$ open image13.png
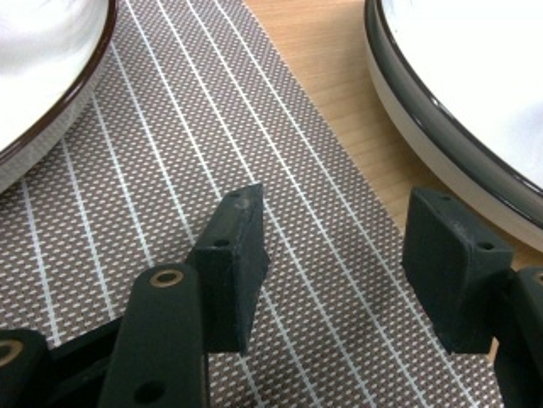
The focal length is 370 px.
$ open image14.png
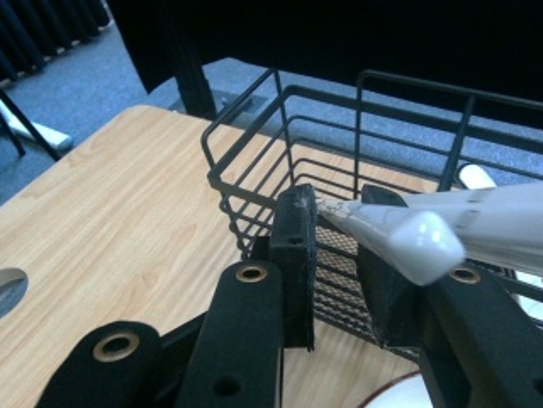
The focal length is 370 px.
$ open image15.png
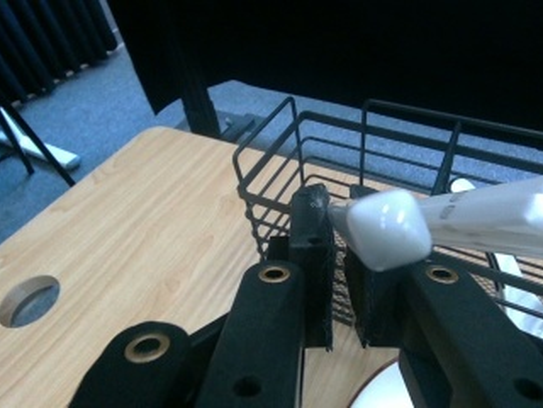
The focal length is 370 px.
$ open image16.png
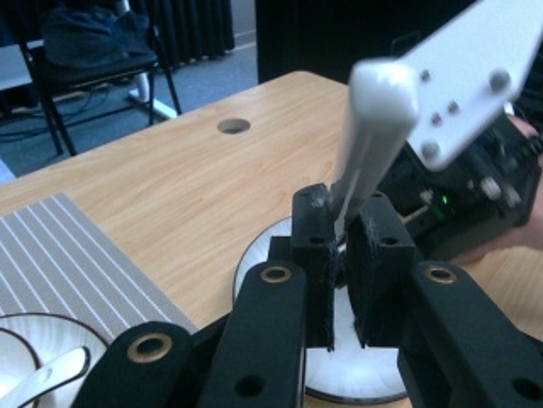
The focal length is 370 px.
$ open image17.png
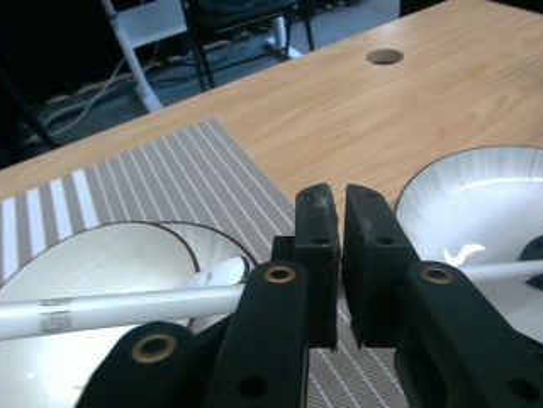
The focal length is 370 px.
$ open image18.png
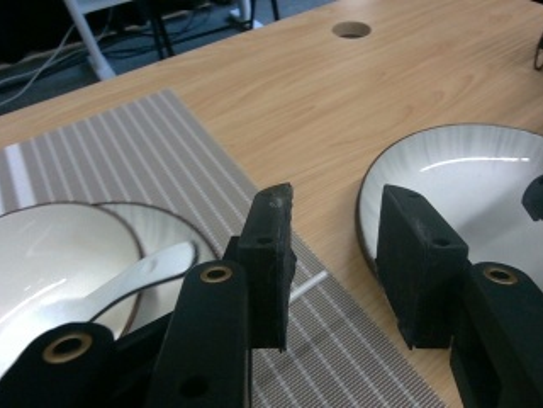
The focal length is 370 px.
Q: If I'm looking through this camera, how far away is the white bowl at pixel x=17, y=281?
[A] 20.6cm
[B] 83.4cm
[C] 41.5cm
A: [A] 20.6cm
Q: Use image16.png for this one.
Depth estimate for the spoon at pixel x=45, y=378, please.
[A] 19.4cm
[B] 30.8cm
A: [A] 19.4cm
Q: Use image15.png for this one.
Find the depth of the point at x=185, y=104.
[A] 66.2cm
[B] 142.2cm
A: [B] 142.2cm
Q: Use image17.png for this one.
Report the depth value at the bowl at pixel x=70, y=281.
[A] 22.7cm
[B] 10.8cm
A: [A] 22.7cm
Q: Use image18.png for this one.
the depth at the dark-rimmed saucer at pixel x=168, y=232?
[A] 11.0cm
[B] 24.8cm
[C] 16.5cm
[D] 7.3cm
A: [B] 24.8cm
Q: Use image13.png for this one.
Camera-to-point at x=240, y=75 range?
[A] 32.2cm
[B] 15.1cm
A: [B] 15.1cm
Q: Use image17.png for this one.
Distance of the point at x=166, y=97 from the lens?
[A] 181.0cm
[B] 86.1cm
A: [A] 181.0cm
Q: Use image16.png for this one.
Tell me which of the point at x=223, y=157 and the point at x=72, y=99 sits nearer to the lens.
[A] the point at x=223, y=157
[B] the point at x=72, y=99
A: [A] the point at x=223, y=157
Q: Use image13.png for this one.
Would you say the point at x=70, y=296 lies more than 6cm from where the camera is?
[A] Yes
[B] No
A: [A] Yes
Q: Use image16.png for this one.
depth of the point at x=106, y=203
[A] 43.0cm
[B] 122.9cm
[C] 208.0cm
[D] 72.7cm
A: [A] 43.0cm
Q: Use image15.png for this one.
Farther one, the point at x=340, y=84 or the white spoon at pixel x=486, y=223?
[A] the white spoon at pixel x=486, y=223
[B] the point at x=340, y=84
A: [B] the point at x=340, y=84
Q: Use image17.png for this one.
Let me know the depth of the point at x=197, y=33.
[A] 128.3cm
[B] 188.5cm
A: [A] 128.3cm
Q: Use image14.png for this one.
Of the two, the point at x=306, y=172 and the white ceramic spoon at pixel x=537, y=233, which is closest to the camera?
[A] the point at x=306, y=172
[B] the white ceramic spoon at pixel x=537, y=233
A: [B] the white ceramic spoon at pixel x=537, y=233
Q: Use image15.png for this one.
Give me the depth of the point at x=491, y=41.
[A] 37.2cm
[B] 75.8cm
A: [B] 75.8cm
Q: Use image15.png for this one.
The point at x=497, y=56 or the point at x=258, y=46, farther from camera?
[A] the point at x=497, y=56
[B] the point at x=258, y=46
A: [B] the point at x=258, y=46
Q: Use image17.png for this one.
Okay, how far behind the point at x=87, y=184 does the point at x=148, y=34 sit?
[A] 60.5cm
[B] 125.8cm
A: [B] 125.8cm
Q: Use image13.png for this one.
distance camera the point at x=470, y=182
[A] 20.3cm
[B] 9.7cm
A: [B] 9.7cm
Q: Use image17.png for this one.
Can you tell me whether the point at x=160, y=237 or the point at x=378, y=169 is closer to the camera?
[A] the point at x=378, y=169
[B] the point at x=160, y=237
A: [B] the point at x=160, y=237
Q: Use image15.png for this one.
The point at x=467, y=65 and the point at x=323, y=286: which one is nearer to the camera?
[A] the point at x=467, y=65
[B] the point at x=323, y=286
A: [B] the point at x=323, y=286
